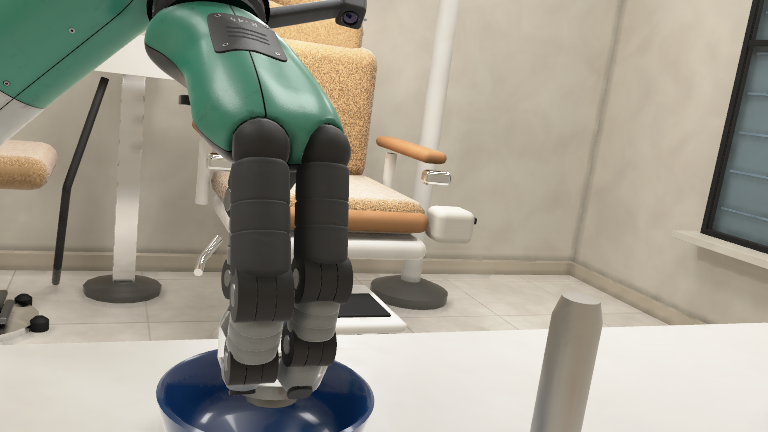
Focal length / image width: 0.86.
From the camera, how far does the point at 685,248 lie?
3.816m

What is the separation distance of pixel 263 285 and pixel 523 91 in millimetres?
4199

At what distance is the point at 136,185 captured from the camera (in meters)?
3.105

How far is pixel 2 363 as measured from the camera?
44.9 centimetres

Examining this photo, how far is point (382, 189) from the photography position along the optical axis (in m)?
2.758

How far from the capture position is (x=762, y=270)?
11.036ft

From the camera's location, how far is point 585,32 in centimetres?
433.2

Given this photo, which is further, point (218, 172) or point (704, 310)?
point (704, 310)

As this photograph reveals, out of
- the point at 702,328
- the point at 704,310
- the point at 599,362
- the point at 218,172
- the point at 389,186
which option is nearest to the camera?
the point at 599,362

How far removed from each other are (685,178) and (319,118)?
3978mm

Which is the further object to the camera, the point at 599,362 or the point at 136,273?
the point at 136,273

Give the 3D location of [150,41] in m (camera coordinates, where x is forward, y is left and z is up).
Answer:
(0.338, 0.119, 0.089)

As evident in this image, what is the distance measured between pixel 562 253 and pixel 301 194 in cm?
459.4

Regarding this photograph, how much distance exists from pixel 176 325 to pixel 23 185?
87.8cm

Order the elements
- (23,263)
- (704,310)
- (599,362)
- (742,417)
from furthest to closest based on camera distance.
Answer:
(704,310), (23,263), (599,362), (742,417)

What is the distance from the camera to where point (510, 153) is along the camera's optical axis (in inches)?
170.48

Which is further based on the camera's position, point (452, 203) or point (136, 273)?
point (452, 203)

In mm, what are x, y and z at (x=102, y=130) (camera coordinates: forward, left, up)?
(3392, 1446, 439)

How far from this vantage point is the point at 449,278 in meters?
4.198

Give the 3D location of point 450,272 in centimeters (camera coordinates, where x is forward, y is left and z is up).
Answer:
(429.7, -43.3, -36.8)

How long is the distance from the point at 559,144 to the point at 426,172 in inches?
84.12

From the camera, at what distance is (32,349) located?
475mm

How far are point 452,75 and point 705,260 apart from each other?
1.803m
